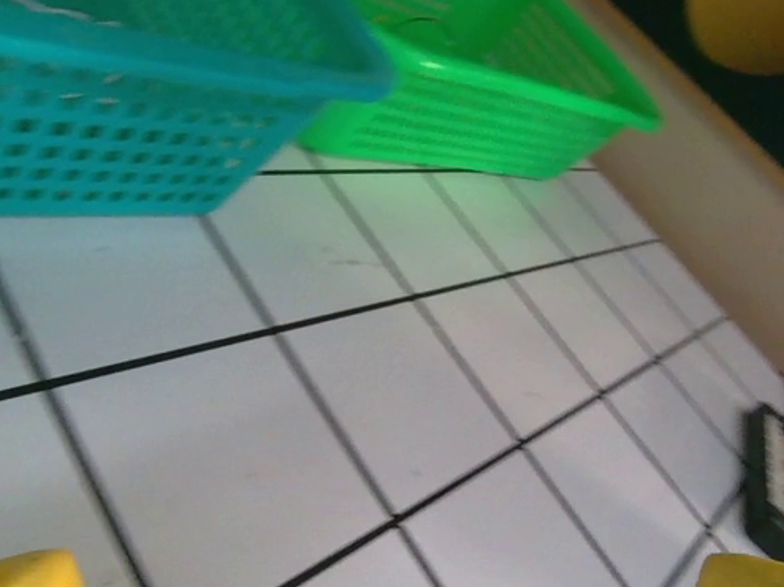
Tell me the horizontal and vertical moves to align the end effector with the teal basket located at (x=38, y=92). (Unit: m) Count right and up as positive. (-0.105, +0.060)
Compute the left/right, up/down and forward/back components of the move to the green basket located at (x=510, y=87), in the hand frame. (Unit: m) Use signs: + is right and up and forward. (+0.073, +0.051, +0.321)
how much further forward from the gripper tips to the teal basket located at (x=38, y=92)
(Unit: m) 0.135
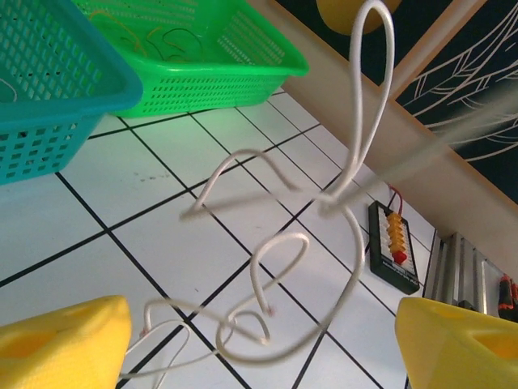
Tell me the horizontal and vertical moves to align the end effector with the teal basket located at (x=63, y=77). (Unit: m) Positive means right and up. (-0.167, +0.043)
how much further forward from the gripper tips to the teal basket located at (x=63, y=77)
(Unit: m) 0.216
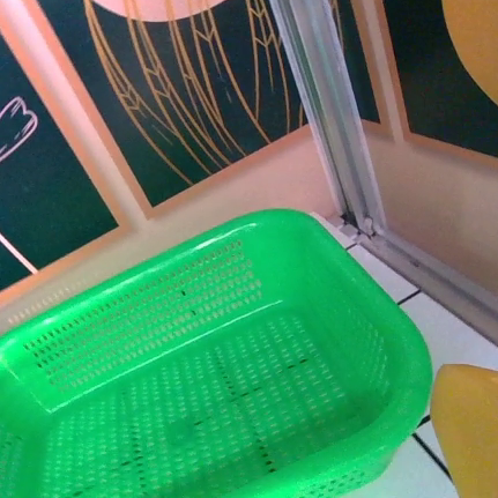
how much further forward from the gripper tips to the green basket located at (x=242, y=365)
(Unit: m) 0.252
